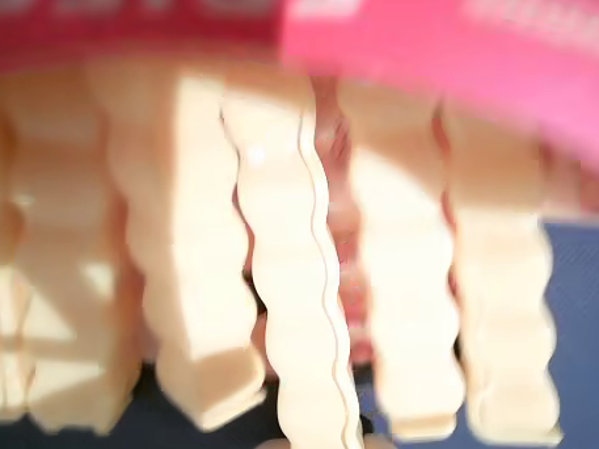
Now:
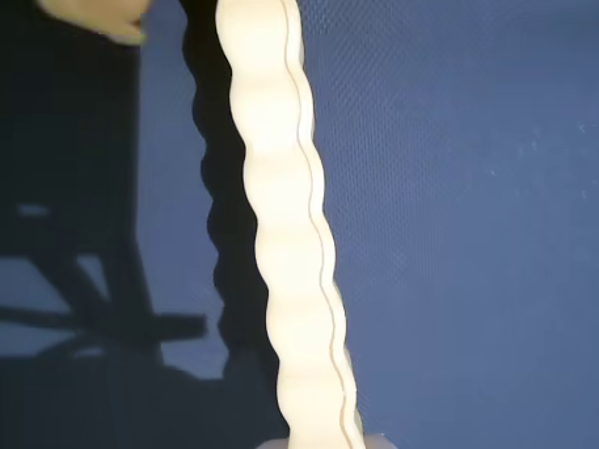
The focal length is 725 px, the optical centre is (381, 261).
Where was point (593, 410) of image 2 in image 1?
out of view
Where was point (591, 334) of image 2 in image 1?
out of view
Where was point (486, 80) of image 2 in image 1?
out of view
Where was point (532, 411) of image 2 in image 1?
out of view
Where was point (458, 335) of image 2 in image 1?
out of view
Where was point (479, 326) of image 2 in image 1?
out of view
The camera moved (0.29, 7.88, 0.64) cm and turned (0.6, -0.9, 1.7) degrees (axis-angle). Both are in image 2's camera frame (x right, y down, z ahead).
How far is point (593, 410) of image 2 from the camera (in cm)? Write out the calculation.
Same point in image 1: out of view, so can't triangulate
Estimated depth ~ 14.3 cm
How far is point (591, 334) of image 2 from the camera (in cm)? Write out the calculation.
Same point in image 1: out of view, so can't triangulate
Estimated depth ~ 14.0 cm
